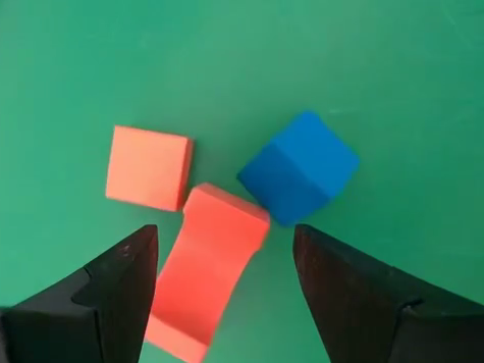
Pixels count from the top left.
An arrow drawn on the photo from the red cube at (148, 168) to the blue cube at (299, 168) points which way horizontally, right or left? Right.
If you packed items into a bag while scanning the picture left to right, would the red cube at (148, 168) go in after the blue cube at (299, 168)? No.
